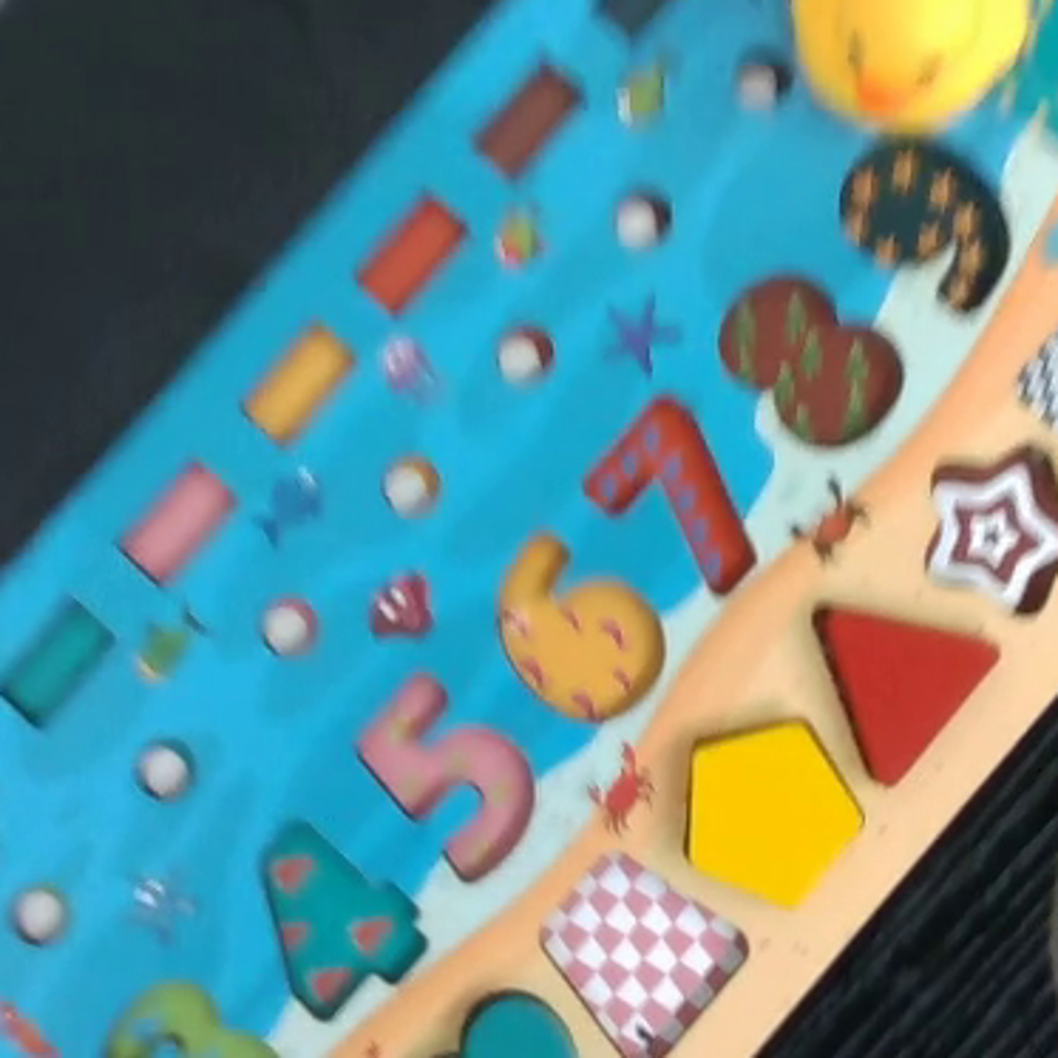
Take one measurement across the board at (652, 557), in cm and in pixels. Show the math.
Real size ≈ 17.2 cm
Opposite edges: (296, 245), (951, 819)
Size in the image = √((951 - 296)² + (819 - 245)²) = 871 px
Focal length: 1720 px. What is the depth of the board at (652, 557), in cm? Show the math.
Distance = focal length × real size / size in the image = 1720 × 17.2 / 871 = 34.0 cm
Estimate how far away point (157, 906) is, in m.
0.336
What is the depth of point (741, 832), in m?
0.330
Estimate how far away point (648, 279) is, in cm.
35.1
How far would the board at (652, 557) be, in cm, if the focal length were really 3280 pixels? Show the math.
Distance = focal length × real size / size in the image = 3280 × 17.2 / 871 = 64.8 cm
